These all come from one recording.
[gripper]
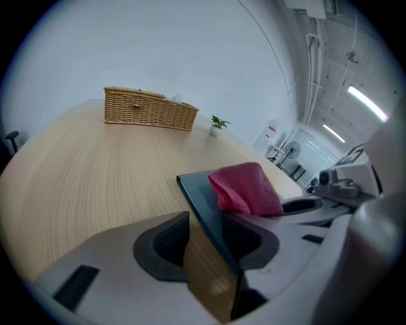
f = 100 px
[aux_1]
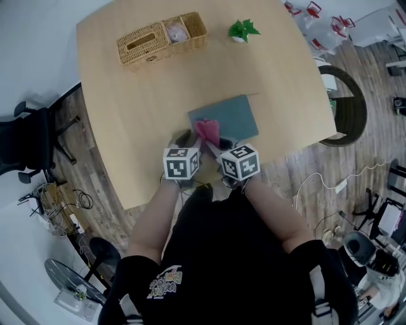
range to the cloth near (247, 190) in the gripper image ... 93 mm.
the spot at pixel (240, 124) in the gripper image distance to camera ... 1332 mm.
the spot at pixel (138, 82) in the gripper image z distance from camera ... 490 mm.
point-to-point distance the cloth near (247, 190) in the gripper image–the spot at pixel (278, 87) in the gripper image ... 2257 mm.
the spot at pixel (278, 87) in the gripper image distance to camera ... 1234 mm.
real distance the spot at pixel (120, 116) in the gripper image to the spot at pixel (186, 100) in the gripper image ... 729 mm.
